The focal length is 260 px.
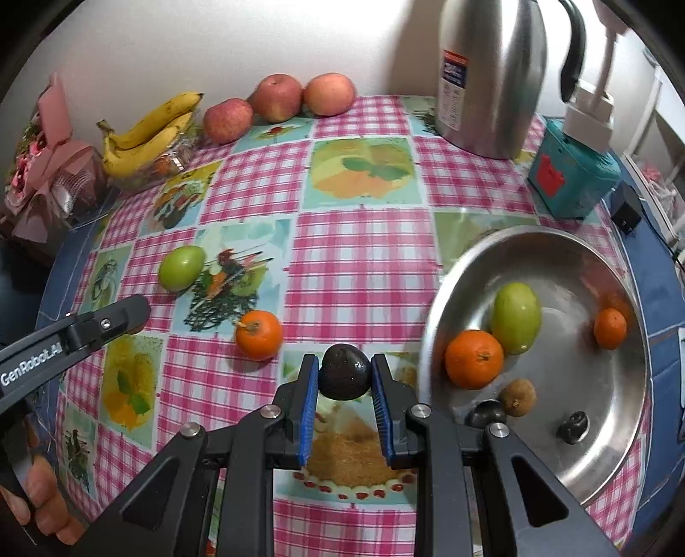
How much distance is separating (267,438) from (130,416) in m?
0.245

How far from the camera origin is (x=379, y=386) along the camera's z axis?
9.5 centimetres

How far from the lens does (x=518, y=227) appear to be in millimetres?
168

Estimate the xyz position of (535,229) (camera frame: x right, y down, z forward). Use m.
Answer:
(0.157, -0.052, 0.165)

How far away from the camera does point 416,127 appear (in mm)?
280

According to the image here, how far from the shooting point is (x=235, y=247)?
0.241m

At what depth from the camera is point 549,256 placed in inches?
6.76

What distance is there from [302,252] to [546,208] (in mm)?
261

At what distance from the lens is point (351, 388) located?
0.382 ft

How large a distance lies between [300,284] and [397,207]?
0.113 metres

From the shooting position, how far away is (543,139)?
17.4cm

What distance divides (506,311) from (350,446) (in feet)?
0.459

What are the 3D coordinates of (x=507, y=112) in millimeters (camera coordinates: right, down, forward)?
(177, -195, 187)

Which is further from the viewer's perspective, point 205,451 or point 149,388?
point 149,388

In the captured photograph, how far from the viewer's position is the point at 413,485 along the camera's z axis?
0.469 feet

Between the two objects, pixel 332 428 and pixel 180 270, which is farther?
pixel 180 270

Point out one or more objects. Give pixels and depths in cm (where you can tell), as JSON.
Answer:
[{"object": "steel kettle", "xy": [492, 77]}, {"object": "dark plum", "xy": [345, 372], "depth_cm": 11.6}, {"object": "smaller orange", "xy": [610, 328]}, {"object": "tabletop", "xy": [355, 266], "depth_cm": 21.2}, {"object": "large orange", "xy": [474, 359], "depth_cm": 14.1}, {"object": "green fruit", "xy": [516, 318], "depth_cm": 14.4}]

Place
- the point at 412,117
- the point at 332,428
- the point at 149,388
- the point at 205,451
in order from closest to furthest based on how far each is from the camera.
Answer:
the point at 205,451
the point at 332,428
the point at 149,388
the point at 412,117
